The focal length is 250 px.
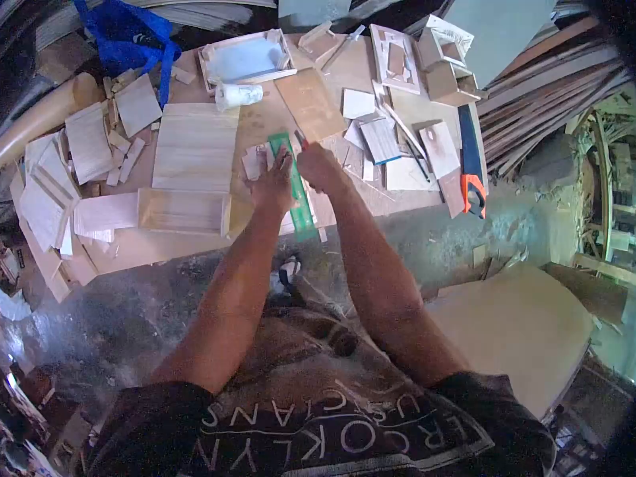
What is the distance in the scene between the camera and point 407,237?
61.35 inches

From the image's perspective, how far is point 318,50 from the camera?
498 mm

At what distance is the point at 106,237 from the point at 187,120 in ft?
1.172

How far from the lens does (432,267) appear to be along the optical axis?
1.664 m

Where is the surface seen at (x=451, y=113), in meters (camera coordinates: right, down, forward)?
(0.435, -0.393, 0.621)

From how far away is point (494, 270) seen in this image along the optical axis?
2014 mm

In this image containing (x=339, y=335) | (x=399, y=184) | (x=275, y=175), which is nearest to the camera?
(x=339, y=335)

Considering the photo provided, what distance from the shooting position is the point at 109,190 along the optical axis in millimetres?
424

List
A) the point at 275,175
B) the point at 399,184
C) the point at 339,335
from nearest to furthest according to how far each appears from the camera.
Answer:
the point at 339,335, the point at 275,175, the point at 399,184

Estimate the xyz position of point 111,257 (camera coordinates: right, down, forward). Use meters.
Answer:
(-0.519, 0.049, 0.452)

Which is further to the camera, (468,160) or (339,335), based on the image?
(468,160)

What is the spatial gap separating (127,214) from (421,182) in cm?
77.1

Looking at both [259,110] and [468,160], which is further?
[468,160]

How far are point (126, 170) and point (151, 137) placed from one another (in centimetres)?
9.8

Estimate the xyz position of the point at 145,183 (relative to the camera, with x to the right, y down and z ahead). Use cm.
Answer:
(-39.9, -13.1, 45.5)

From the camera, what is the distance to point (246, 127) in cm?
50.7

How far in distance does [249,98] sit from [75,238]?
0.590 metres

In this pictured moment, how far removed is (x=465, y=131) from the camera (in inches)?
25.25

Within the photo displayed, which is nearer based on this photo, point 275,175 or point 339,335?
point 339,335

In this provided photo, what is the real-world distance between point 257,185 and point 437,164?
49.6cm

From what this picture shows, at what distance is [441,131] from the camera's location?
1.981 ft

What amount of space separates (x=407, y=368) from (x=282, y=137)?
1.664 feet

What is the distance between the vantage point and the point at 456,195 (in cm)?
65.9
